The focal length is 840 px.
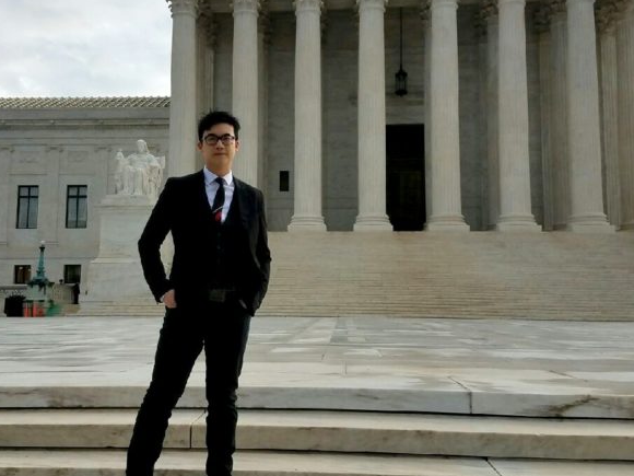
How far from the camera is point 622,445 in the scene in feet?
15.9

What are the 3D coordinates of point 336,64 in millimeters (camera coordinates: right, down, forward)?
(934, -8546, 40794)

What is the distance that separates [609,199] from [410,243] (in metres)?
11.3

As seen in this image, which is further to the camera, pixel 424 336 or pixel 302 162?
pixel 302 162

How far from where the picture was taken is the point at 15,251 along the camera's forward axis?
48143 mm

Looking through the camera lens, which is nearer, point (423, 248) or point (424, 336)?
point (424, 336)

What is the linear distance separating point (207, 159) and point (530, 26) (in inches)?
1482

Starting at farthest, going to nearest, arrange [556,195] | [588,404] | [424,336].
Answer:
1. [556,195]
2. [424,336]
3. [588,404]

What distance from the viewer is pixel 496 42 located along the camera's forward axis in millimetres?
36301

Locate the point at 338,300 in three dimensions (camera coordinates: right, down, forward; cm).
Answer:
(57, 169, 2310)

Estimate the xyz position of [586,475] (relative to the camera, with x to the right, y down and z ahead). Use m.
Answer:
(1.42, 1.24, 4.59)

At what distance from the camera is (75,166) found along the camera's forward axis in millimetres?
48868

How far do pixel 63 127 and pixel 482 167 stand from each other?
982 inches

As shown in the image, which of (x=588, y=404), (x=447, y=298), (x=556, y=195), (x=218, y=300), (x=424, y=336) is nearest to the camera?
(x=218, y=300)

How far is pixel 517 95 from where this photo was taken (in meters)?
33.6

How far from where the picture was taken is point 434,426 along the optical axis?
16.7ft

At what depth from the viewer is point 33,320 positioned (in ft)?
72.9

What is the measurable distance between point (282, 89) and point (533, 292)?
66.5 ft

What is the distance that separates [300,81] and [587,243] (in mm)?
13128

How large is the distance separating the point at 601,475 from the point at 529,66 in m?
36.7

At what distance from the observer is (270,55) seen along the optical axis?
4015 cm

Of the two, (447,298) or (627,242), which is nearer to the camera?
(447,298)

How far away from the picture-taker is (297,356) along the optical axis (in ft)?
28.7
